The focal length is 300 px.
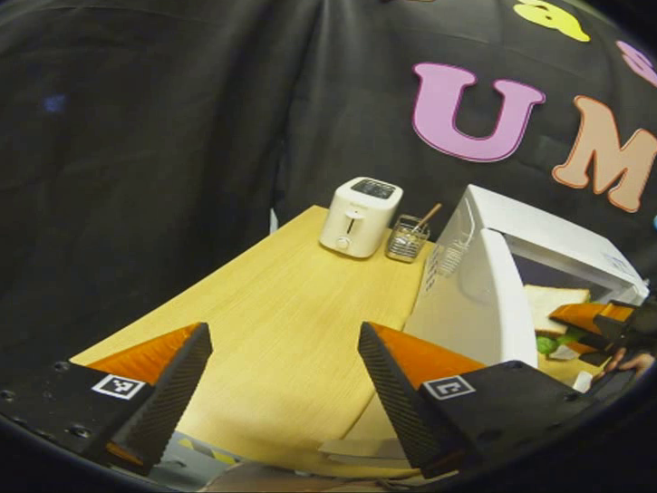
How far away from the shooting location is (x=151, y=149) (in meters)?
0.427

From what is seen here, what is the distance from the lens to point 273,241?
60.8cm

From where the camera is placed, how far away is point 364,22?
541 millimetres

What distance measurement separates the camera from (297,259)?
0.574m

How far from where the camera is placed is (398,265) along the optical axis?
64.9cm

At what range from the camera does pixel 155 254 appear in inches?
21.58

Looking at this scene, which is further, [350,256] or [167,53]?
[350,256]

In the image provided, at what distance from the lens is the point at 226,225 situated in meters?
0.732

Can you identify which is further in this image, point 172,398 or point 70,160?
point 70,160

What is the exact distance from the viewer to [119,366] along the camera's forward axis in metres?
0.080

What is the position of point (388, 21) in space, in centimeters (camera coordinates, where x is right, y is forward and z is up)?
(18.7, 51.9, 64.4)

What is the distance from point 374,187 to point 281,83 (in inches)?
14.82

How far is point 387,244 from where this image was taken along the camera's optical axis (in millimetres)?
686

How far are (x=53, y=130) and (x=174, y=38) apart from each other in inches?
11.10

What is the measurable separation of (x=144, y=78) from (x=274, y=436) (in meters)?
0.624

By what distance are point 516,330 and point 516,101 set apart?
0.632 meters

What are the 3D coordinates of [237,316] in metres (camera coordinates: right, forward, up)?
(-0.131, 0.405, -0.121)

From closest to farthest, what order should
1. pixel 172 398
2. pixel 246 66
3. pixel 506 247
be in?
pixel 172 398
pixel 506 247
pixel 246 66

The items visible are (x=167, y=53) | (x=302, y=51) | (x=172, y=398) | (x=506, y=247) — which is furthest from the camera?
(x=302, y=51)

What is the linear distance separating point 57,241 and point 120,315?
0.267m

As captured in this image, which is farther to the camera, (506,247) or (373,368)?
(506,247)

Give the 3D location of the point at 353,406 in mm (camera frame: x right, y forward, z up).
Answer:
(40, 320, -234)

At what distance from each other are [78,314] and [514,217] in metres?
0.824
